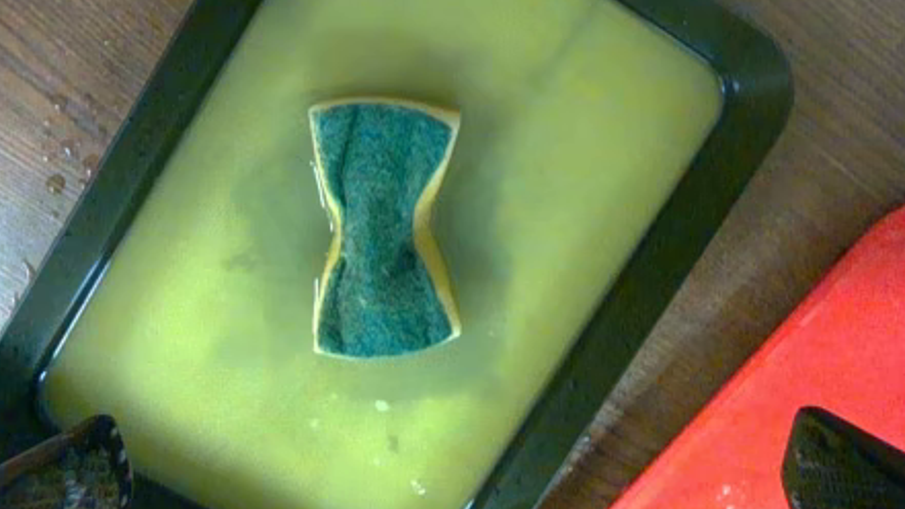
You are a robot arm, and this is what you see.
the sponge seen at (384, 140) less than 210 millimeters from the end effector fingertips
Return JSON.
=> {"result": true}
